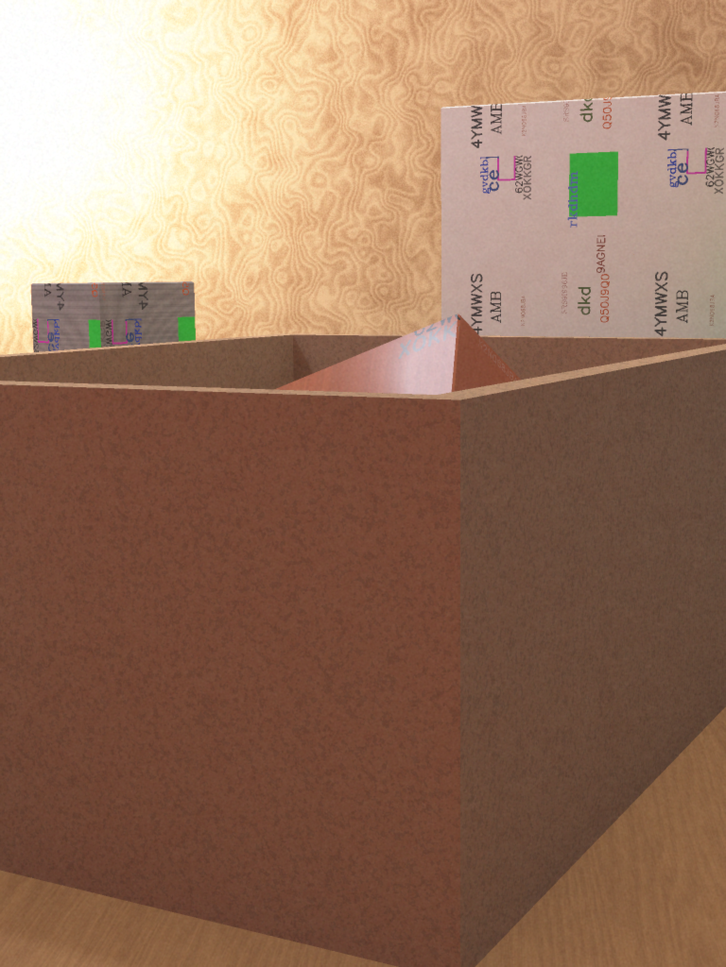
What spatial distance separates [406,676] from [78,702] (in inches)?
4.86

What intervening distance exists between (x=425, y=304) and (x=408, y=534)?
917mm

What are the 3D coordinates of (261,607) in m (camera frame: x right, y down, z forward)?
(-0.031, 0.038, 0.435)

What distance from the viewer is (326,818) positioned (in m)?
0.434

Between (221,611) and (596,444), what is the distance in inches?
5.72

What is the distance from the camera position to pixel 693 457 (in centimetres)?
60.8

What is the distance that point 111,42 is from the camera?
1.301 m

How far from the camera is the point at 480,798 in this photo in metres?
0.425

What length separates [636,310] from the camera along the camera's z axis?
864 millimetres

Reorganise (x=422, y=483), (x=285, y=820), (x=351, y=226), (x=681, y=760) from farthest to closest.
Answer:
(x=351, y=226) > (x=681, y=760) > (x=285, y=820) > (x=422, y=483)

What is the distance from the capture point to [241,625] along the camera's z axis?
0.440m

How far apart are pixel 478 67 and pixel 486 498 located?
3.075 feet

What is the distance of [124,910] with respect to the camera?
1.538 feet

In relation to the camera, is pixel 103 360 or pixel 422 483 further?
pixel 103 360

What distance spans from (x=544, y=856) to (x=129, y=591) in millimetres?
162

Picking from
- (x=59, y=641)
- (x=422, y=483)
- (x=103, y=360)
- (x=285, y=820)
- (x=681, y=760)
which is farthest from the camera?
(x=103, y=360)

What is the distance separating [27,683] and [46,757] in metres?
0.026

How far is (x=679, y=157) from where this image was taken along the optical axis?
2.764 ft

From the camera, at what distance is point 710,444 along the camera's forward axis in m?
0.631

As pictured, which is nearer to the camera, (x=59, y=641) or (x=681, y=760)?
(x=59, y=641)

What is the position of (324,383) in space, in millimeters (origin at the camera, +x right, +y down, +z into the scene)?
(-16, -41, 597)

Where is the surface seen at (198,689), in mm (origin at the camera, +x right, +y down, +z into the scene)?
(-52, 65, 451)
